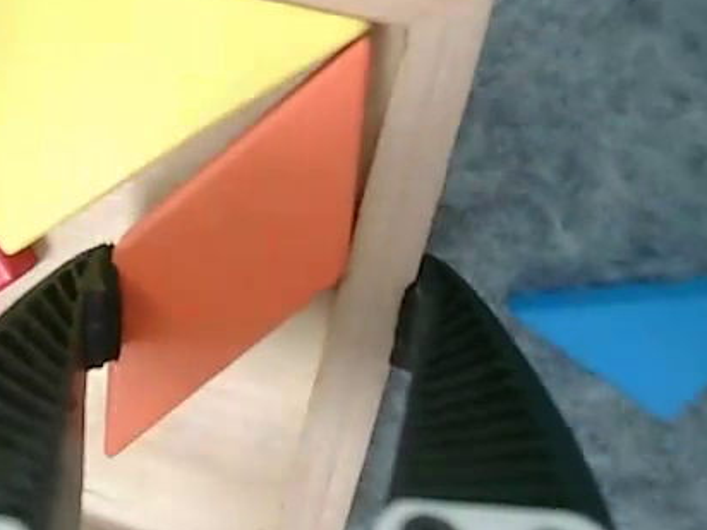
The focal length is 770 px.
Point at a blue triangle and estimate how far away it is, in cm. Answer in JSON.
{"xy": [656, 333], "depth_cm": 13.4}
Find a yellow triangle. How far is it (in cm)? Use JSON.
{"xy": [54, 67], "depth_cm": 12.3}
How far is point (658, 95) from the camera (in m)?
0.133
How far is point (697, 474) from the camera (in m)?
0.148
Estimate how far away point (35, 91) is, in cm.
12.4
